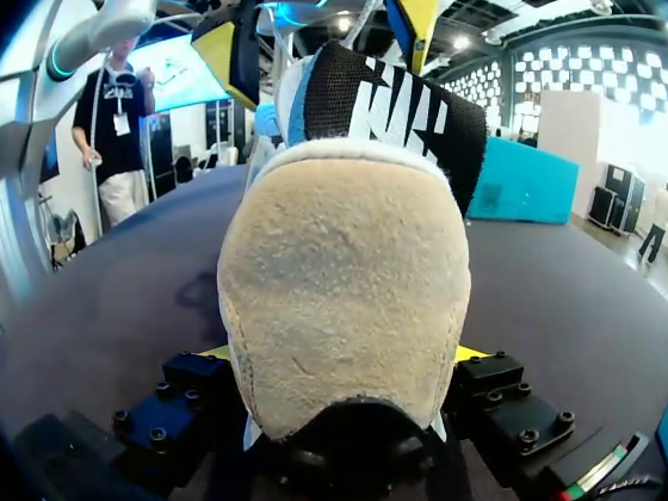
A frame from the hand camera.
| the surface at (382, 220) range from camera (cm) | 5 |
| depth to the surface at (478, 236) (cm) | 30 |
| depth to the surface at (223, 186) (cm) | 56 |
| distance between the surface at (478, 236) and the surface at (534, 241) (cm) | 11 |
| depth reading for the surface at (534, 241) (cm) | 29 |
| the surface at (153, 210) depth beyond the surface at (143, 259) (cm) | 17 |
